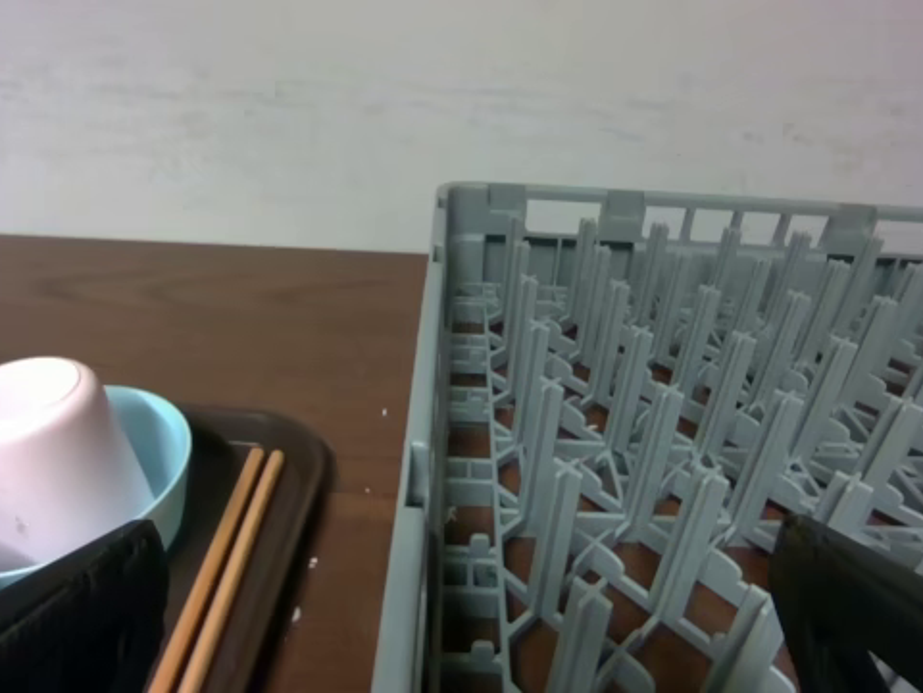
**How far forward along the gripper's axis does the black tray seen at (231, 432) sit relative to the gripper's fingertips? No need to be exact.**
9 in

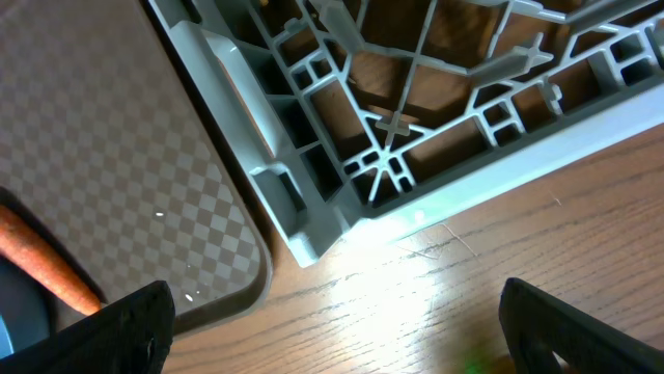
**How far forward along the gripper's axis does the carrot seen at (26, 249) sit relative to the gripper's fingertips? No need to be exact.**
6 in

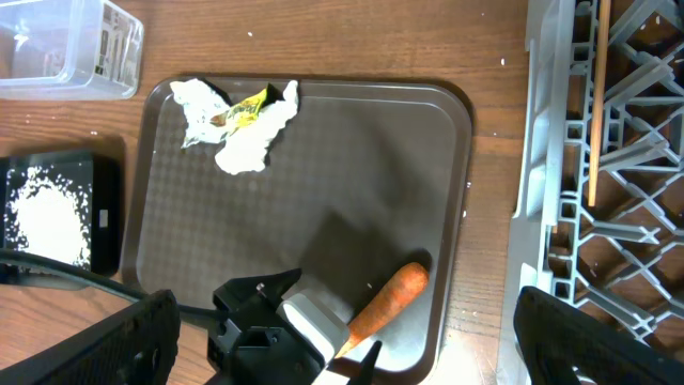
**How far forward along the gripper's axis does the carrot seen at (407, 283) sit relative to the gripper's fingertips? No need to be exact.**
7 in

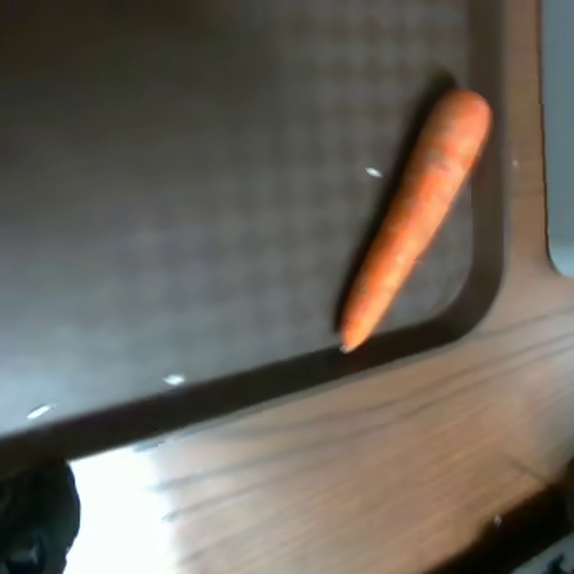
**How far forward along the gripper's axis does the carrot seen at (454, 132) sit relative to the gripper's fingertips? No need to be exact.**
7 in

